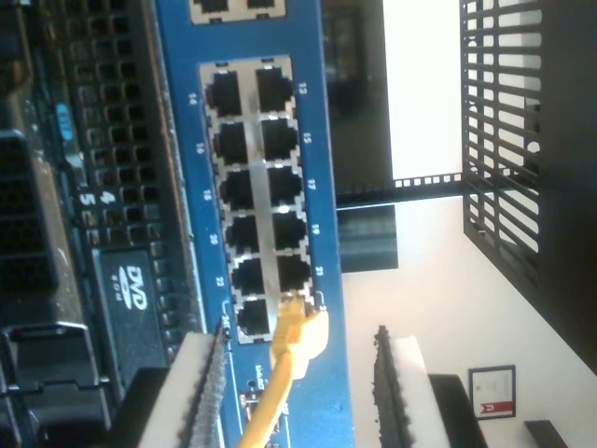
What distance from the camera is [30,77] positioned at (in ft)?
0.483

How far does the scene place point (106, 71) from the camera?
5.87 inches

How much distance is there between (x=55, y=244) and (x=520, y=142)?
1.178 feet

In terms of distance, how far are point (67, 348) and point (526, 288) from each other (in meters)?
0.364

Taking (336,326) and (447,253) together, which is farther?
(447,253)

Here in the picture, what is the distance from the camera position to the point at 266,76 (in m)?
0.161

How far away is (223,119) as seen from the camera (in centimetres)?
16.4

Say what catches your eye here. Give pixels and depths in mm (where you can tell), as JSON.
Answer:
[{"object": "cable", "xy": [280, 383]}, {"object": "switch", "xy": [177, 112], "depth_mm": 162}]

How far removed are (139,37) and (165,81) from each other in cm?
1.4

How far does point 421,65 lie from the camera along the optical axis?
1.048 m

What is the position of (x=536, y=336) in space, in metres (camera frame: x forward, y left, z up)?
(2.920, -1.180, -0.585)

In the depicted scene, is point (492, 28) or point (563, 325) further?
point (492, 28)

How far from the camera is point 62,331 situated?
0.555ft

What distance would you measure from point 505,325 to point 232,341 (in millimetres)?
2983

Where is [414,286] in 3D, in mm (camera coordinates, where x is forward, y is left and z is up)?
(2951, -566, -334)

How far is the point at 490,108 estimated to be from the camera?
1.608 feet

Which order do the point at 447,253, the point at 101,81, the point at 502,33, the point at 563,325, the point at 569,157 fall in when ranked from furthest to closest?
the point at 447,253 → the point at 502,33 → the point at 563,325 → the point at 569,157 → the point at 101,81

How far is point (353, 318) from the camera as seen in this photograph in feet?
9.896
